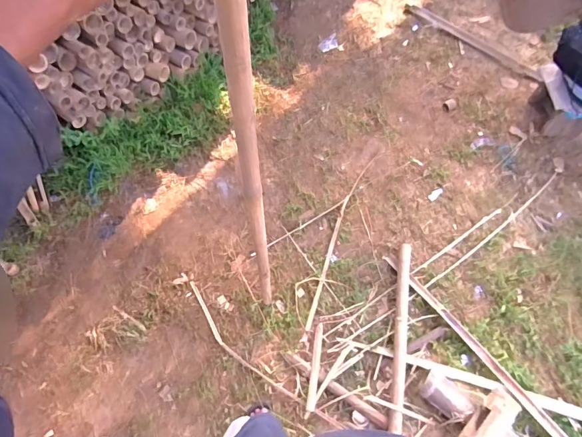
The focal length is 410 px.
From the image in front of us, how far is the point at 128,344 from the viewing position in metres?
1.54

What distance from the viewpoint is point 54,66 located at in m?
1.57

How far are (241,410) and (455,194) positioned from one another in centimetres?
130.8

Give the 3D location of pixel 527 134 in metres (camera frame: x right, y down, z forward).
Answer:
(1.237, -0.437, 2.121)

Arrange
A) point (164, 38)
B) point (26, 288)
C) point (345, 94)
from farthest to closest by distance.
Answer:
1. point (345, 94)
2. point (164, 38)
3. point (26, 288)

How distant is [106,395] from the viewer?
4.849 feet

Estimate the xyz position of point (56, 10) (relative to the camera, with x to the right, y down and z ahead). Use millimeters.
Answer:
(-159, -141, 275)

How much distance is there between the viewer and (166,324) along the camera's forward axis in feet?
5.19

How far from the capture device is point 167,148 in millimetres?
1961

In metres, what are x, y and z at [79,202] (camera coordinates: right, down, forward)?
(-0.945, -0.070, 1.814)

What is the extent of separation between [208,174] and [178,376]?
882 millimetres

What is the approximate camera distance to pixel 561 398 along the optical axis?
1.51 meters

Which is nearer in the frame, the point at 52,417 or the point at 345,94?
the point at 52,417

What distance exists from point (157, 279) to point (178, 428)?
0.57m

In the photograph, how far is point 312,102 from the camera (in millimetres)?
2155

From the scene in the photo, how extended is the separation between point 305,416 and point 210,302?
554 millimetres

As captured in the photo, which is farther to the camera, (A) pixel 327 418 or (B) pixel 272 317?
(B) pixel 272 317

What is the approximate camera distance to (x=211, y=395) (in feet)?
4.88

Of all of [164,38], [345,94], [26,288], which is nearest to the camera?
[26,288]

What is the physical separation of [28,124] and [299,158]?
1.72 m

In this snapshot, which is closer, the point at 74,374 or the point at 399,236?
the point at 74,374

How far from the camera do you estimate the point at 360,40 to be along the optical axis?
2395mm

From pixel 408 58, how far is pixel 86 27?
1.69 m
